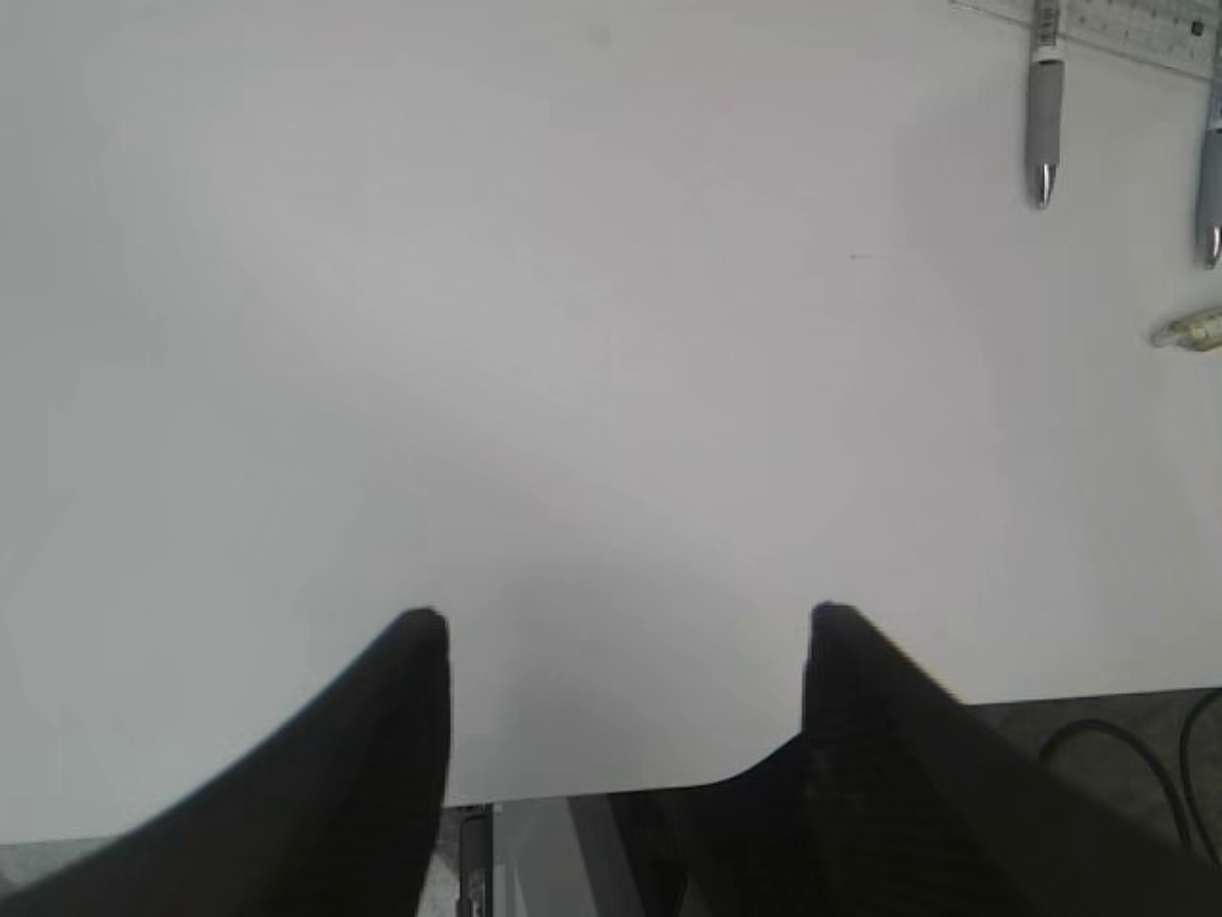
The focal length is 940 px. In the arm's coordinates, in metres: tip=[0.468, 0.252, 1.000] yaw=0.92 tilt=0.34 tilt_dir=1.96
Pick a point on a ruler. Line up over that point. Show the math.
Ruler: pixel (1165, 33)
Going straight down, the gripper lands at: (511, 464)
Offset right in the picture ≈ 0.260 m
Offset up in the picture ≈ 0.170 m
Picture right, in the arm's axes = (cos(yaw), sin(yaw)) = (cos(0.92), sin(0.92)) = (0.606, 0.796)
Picture up, in the arm's axes = (-sin(yaw), cos(yaw)) = (-0.796, 0.606)
Move = offset right × picture right + offset up × picture up = 0.260 × (0.606, 0.796) + 0.170 × (-0.796, 0.606) = (0.022, 0.310) m
Goal = tip + move = (0.468, 0.252) + (0.022, 0.310) = (0.490, 0.562) m
Length of the move = √(0.022² + 0.310²) = 0.311 m
Already lined up (within 0.02 m)? 0.311 ≥ 0.02, so no
